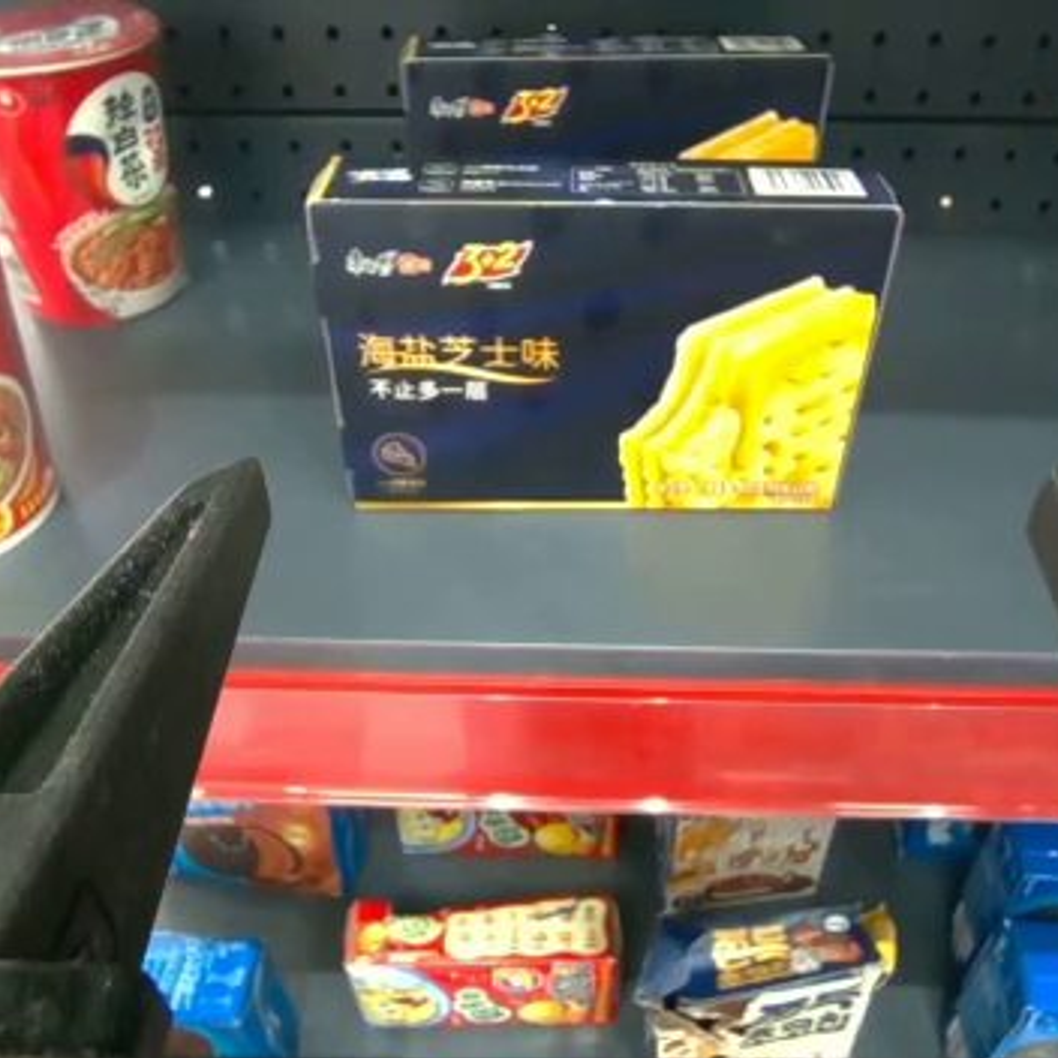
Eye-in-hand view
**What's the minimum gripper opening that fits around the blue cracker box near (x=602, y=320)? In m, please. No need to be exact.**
0.10 m

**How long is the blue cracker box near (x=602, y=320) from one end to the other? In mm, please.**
158 mm

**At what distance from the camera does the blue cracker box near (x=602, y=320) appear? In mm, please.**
279 mm

